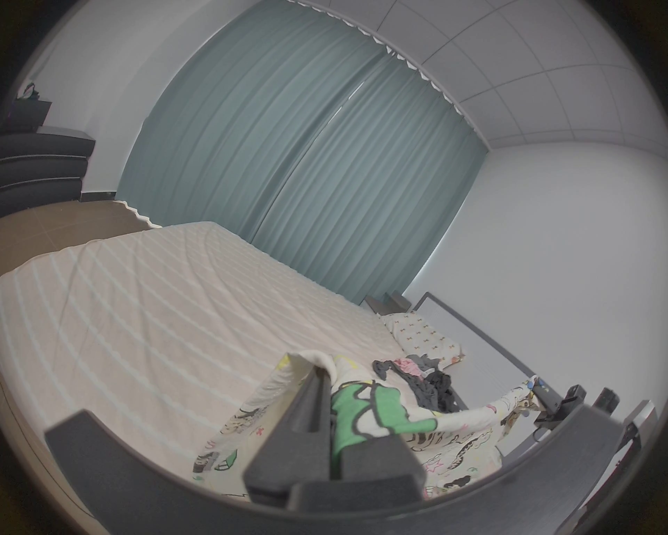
Operator: Which is nearest the camera out of pixel x=192, y=133 and pixel x=181, y=379? Reply in plain English.
Robot: Should be pixel x=181, y=379.
Operator: Which is nearest the camera out of pixel x=438, y=360 and pixel x=353, y=208? Reply in plain English.
Robot: Should be pixel x=438, y=360.
Operator: Which is nearest the camera out of pixel x=386, y=171 and pixel x=267, y=370? Reply in plain English.
Robot: Should be pixel x=267, y=370.
Operator: how far is pixel x=386, y=171 from pixel x=438, y=360 in real life
Reply in plain English.
Robot: I'd say 63.1 inches.
Operator: I want to know how far pixel x=362, y=174 is from the camera. Reply in plain English.
Robot: 59.8 inches.
Operator: how far pixel x=181, y=379 from pixel x=267, y=370
Reply in plain English.
Robot: The distance is about 9.0 inches.
